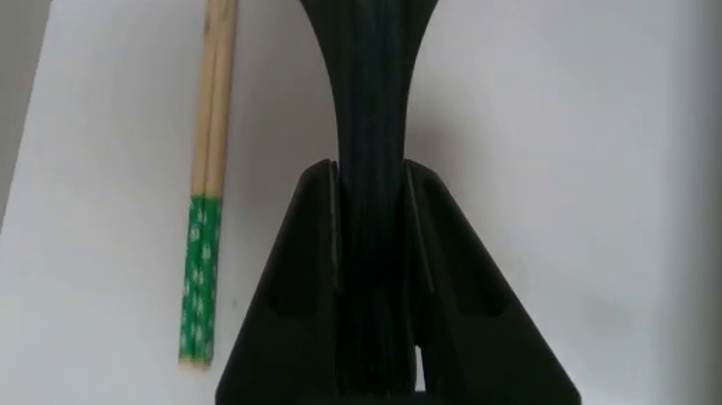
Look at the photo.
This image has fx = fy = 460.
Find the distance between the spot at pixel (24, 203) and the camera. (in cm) ~21.3cm
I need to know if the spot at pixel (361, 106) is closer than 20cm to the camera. yes
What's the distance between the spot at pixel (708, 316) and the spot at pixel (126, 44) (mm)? ~295mm
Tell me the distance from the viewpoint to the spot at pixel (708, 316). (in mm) ~209mm
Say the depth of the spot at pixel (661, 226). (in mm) ~213mm
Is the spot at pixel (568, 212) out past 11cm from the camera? yes
